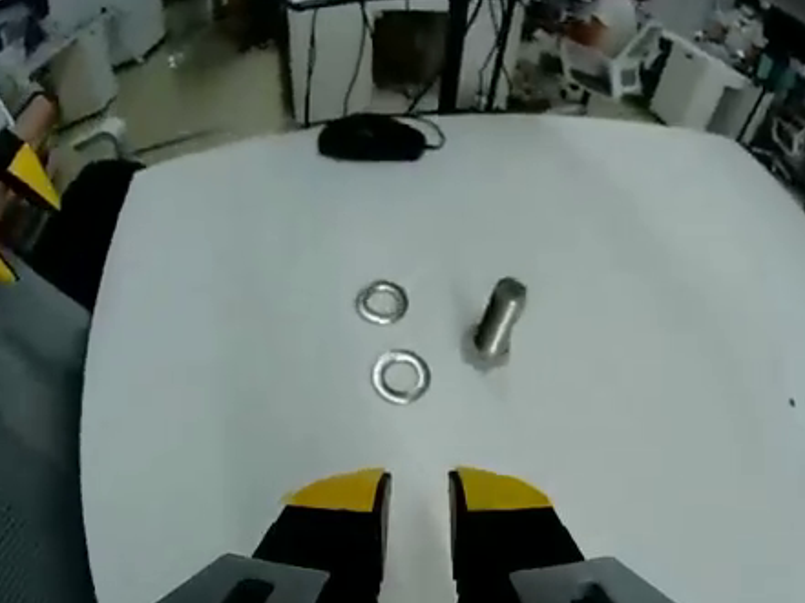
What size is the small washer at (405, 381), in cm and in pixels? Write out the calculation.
Physical size ≈ 3.5 cm
Edges: (381, 356), (419, 395)
Size in the image = √((419 − 381)² + (395 − 356)²) = 54 px
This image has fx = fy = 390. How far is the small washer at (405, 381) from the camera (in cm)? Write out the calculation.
Distance from the camera = focal length × physical size / size in the image = 390 × 3.5 / 54 = 25.3 cm
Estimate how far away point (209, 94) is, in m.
2.194
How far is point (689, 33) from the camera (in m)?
3.014
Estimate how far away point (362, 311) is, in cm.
26.6
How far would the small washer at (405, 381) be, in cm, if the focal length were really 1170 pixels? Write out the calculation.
Distance from the camera = focal length × physical size / size in the image = 1170 × 3.5 / 54 = 75.8 cm
